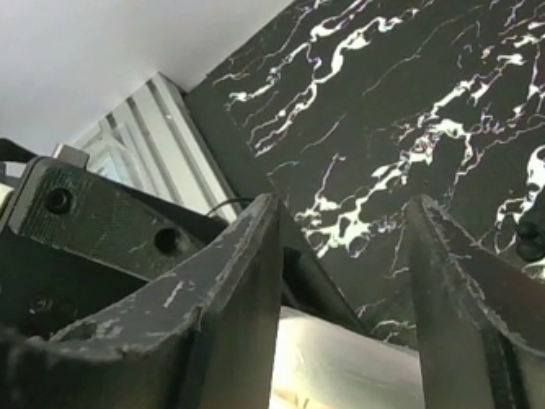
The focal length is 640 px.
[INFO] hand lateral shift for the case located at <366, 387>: right by 6mm
